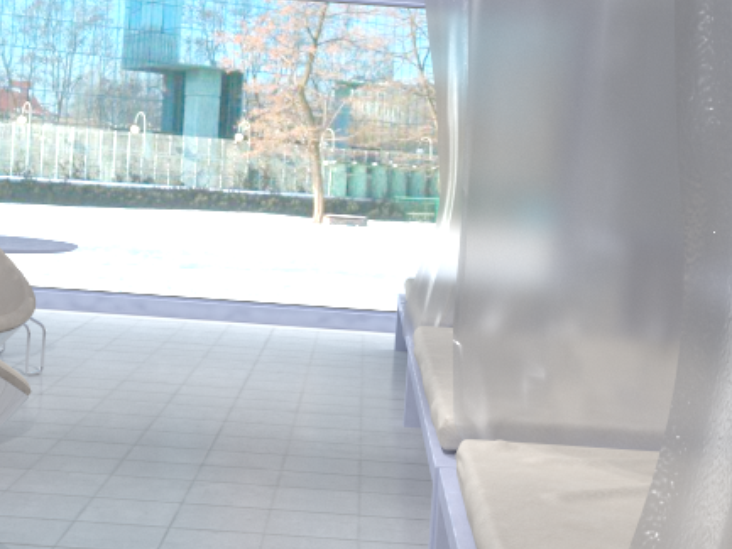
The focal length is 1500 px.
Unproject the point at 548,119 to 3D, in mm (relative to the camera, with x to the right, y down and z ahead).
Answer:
(424, -361, 3466)

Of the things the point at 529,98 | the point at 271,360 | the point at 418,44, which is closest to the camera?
the point at 529,98

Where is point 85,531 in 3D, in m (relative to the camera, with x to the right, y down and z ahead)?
(-0.72, 0.66, 3.89)

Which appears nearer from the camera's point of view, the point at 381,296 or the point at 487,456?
the point at 487,456

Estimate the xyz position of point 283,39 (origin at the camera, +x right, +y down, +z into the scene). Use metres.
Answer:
(-0.57, -1.61, 10.18)

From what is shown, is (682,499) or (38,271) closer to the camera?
(682,499)

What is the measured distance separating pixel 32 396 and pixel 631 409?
9.70 ft

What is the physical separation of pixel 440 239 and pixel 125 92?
16.4ft

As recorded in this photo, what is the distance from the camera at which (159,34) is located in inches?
401

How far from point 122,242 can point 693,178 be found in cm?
917

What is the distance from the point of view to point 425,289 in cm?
575

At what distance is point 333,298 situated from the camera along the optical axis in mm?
10324

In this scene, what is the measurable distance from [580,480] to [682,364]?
5.51 ft

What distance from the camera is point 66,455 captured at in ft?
15.7

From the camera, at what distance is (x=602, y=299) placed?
137 inches

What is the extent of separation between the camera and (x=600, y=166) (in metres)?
3.48

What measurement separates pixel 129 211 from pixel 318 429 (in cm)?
507

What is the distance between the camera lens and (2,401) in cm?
303

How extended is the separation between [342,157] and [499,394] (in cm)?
687

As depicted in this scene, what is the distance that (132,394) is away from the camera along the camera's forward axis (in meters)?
6.00

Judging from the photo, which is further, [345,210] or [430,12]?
[345,210]

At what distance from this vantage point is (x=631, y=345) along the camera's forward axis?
3.50 m

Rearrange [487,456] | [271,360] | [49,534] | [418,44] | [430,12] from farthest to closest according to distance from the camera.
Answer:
[418,44]
[271,360]
[430,12]
[49,534]
[487,456]
